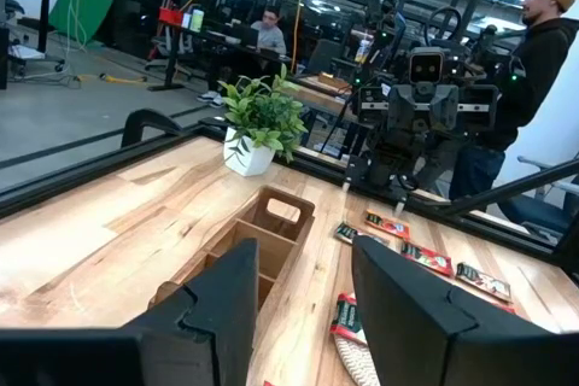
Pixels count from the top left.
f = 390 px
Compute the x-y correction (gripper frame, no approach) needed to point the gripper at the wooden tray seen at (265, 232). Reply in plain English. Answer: Move the gripper 1.8 cm to the left and 12.1 cm down.
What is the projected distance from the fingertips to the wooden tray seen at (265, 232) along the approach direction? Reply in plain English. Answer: The wooden tray seen at (265, 232): 26.4 cm.
